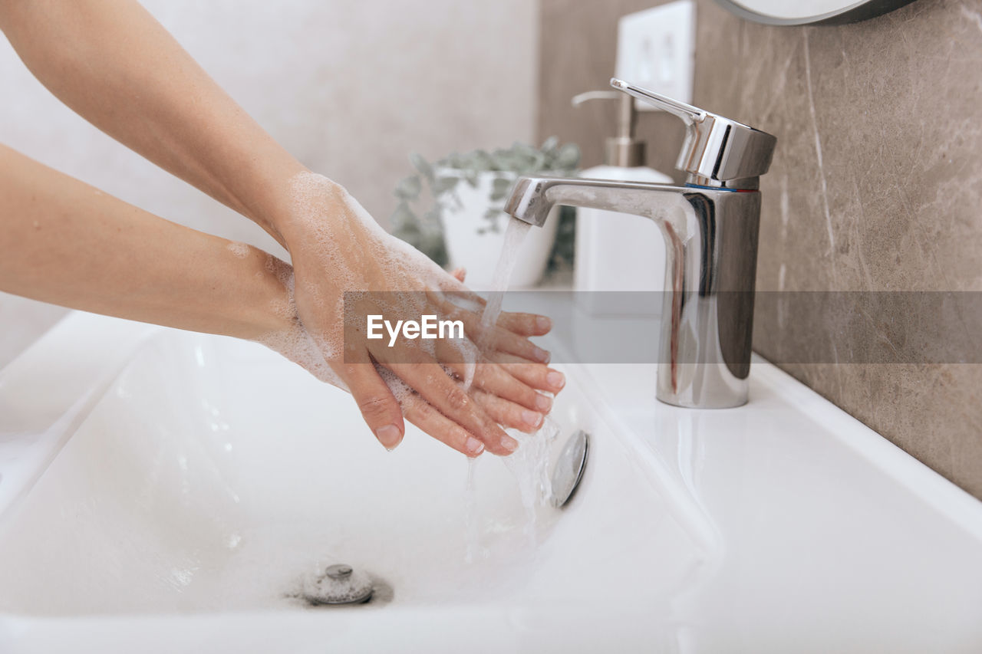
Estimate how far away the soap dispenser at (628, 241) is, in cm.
79.1
